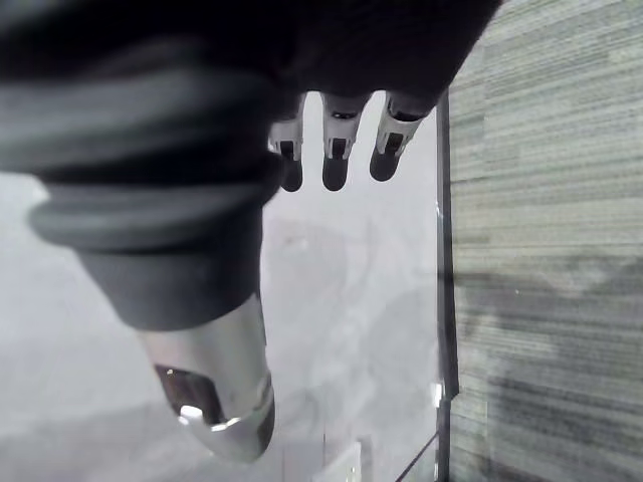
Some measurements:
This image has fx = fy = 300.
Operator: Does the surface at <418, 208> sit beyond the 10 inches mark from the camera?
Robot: yes
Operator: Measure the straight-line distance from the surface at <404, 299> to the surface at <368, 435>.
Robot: 19 centimeters
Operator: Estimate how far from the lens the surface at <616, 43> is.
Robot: 46 centimeters
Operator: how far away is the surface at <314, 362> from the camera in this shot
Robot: 30 centimeters
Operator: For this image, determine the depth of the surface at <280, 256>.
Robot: 27 centimeters
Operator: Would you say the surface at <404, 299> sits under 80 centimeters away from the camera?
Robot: yes
